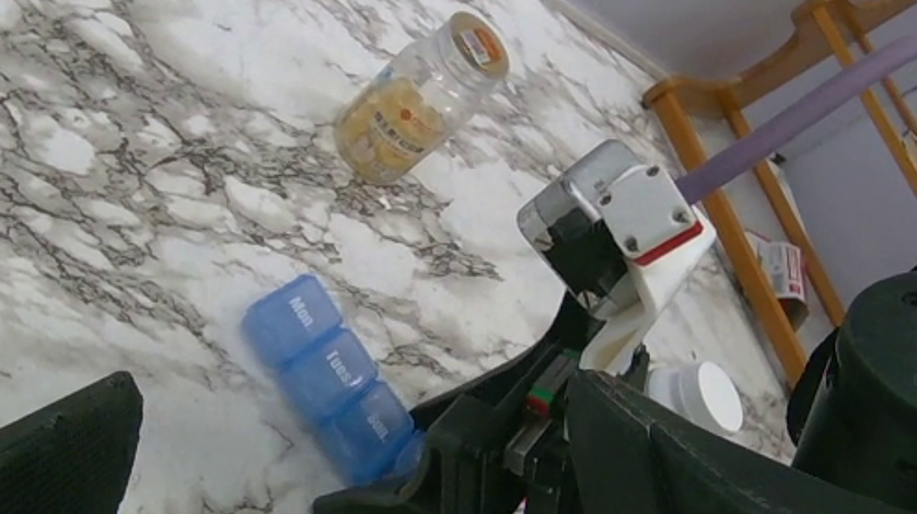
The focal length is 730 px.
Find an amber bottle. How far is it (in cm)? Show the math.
Pixel: (420, 102)
Edges: (351, 166), (492, 29)
Size in the image = √((492 - 351)² + (166 - 29)²) = 197 px
Real size ≈ 10.3 cm
Distance = focal length × real size / size in the image = 730 × 10.3 / 197 = 38.2 cm
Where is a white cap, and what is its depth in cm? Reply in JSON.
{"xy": [698, 394], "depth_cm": 36.8}
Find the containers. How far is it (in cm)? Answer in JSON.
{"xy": [327, 372], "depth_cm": 30.8}
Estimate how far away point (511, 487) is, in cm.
22.8
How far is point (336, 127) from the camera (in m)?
0.407
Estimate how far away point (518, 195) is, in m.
0.499
